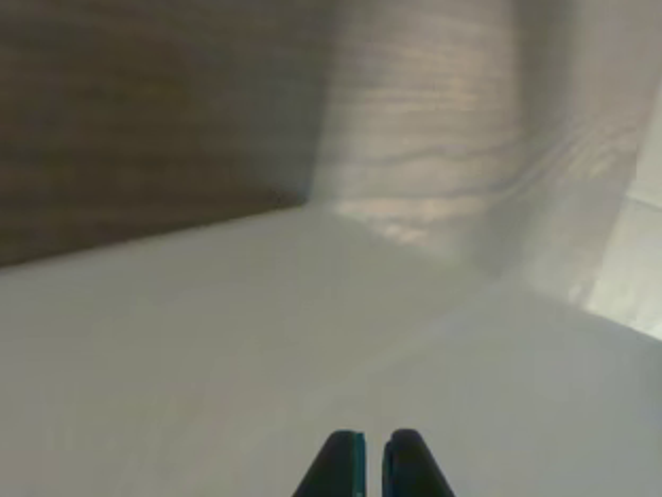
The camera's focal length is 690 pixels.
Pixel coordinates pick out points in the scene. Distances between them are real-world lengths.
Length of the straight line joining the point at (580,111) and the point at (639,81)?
They're about 20.8 centimetres apart.
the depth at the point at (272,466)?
I'd estimate 13.4 centimetres.
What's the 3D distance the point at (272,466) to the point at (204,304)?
Around 7.0 centimetres.
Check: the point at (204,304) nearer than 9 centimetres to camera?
No.
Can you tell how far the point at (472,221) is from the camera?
It's roughly 48.7 centimetres from the lens.
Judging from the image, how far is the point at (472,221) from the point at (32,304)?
approx 35.7 centimetres
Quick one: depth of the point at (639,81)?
The depth is 76.0 centimetres.
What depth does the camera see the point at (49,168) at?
19.5 centimetres, roughly.
